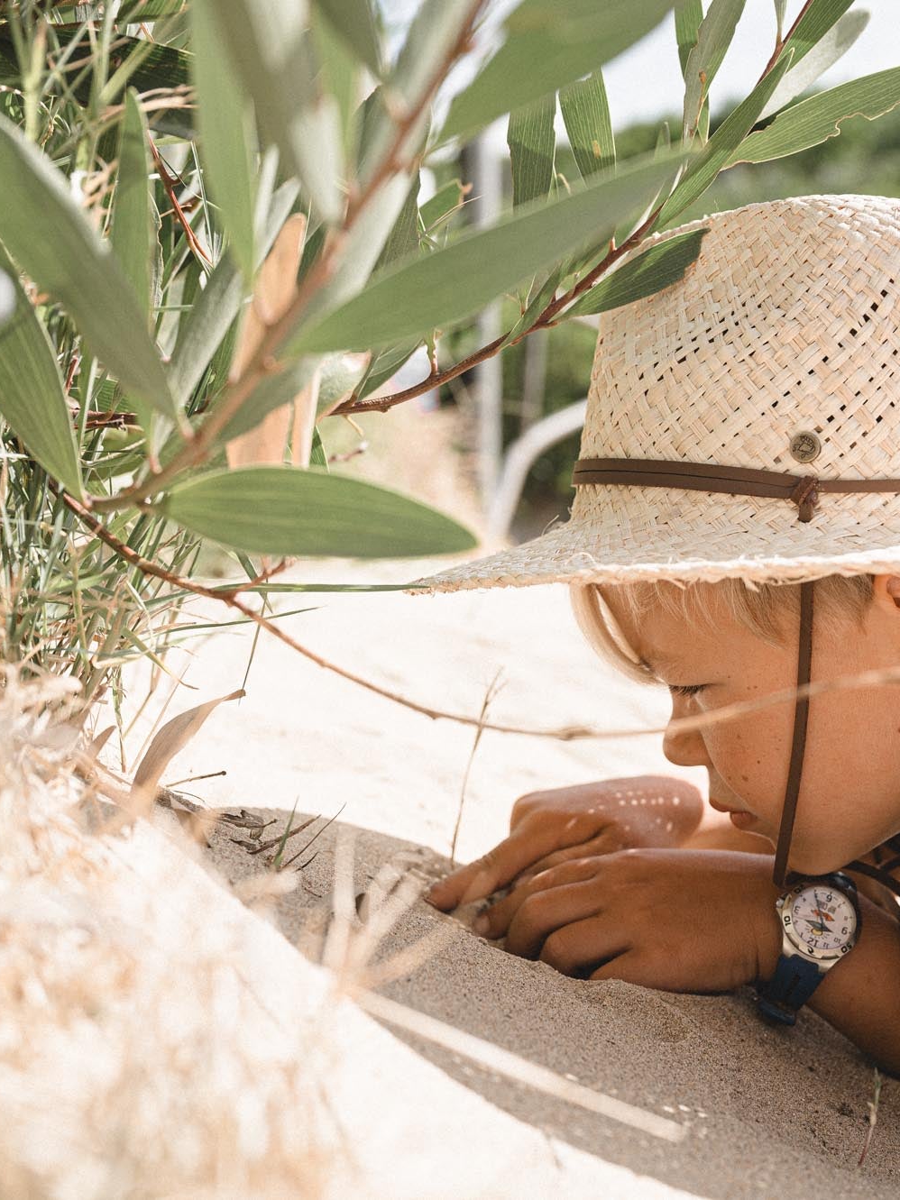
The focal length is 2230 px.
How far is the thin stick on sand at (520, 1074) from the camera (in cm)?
59.4
